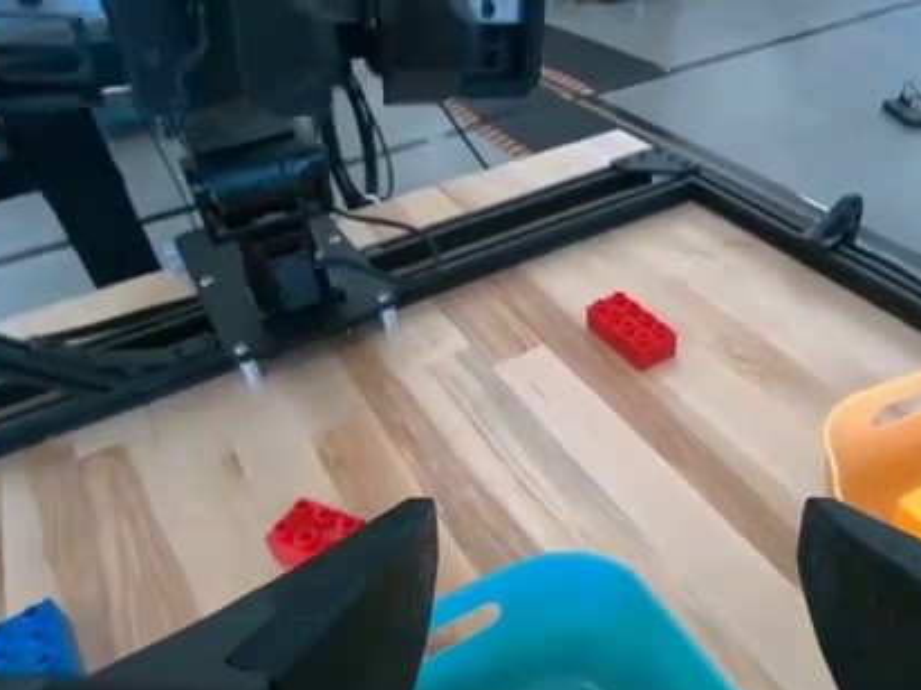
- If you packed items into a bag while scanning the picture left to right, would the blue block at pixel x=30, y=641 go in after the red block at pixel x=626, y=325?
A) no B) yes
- A
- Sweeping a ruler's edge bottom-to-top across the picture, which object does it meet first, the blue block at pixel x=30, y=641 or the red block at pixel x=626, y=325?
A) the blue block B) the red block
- A
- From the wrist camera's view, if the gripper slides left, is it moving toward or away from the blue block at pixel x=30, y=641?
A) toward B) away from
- A
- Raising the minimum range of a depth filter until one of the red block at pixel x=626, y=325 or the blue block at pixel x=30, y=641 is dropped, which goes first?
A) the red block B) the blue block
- B
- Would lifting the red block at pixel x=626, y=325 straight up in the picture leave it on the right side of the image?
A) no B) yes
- B
